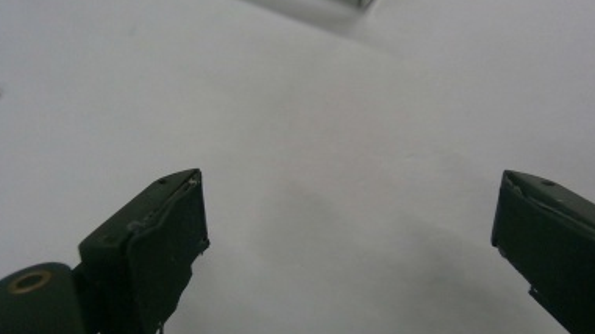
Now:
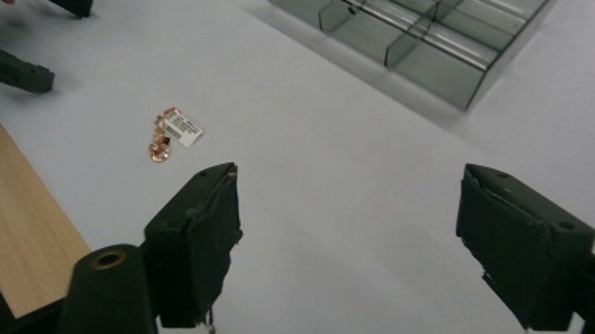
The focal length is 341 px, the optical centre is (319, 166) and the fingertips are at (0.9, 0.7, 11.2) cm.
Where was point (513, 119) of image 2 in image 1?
[421, 11]
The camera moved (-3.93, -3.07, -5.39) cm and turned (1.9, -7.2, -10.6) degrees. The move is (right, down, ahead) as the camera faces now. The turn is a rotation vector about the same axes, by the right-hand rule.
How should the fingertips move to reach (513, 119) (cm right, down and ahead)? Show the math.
In image 1: (421, 11)
Lens distortion: small
Without the rotation = (421, 11) rotated by (-1.9, 7.2, 10.6) degrees = (495, 43)
Parallax in y = 43 - 119 = -76 px
Pixels from centre = 43 - 166 = -123 px
Depth = (focal length * move down - pixels from centre * move ahead) / parallax = (341 * (-3.07) - (-123) * (-5.39)) / (-76) = (-1046.87 - 662.97) / (-76) = -1709.84 / (-76) = 22.5 cm
Right of the camera = (x - centre x) * depth / focal length = (513 - 319) * 22.5 / 341 = 12.8 cm
Down from the camera = (y - centre y) * depth / focal length = (119 - 166) * 22.5 / 341 = -3.1 cm
From the fingertips = (right, down, depth) - fingertips = (12.8, -3.1, 22.5) - (0.9, 0.7, 11.2) = (11.9, -3.8, 11.3) cm
Between the fingers? no
